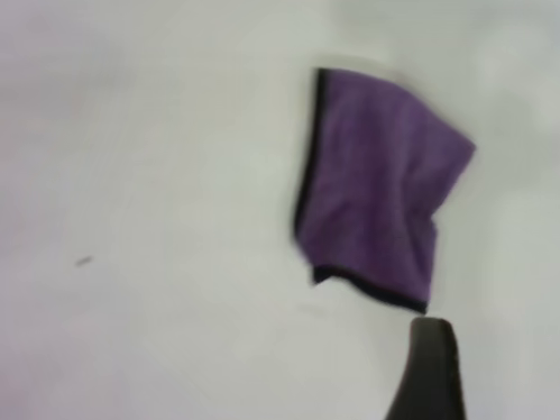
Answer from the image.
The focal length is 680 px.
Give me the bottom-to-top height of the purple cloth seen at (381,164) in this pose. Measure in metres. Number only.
0.019
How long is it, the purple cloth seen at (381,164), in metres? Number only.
0.120
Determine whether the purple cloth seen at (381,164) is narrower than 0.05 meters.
No.
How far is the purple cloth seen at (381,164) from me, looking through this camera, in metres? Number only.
0.405
